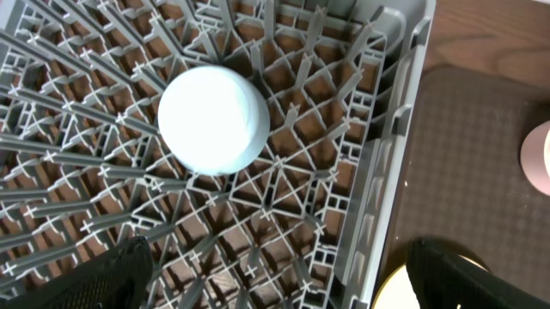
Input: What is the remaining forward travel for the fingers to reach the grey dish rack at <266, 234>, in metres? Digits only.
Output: 0.197
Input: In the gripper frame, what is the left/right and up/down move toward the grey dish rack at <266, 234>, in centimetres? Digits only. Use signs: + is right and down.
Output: [-1.2, 16.9]
